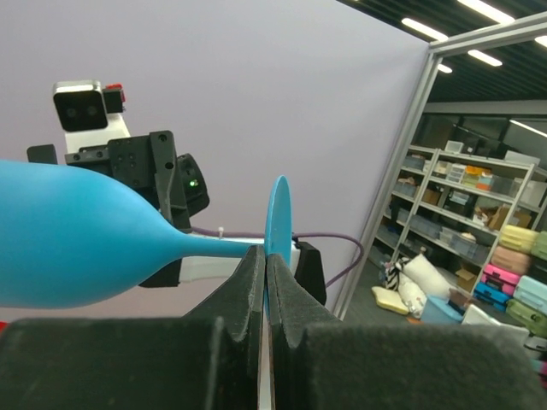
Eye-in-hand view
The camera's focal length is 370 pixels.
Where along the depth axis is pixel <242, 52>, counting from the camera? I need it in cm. 78.4 centimetres.
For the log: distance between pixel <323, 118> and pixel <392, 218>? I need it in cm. 486.7 centimetres.
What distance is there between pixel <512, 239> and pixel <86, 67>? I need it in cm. 402.4 centimetres.
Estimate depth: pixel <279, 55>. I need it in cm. 80.4 centimetres.
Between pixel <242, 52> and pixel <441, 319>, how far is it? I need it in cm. 368.5 centimetres.
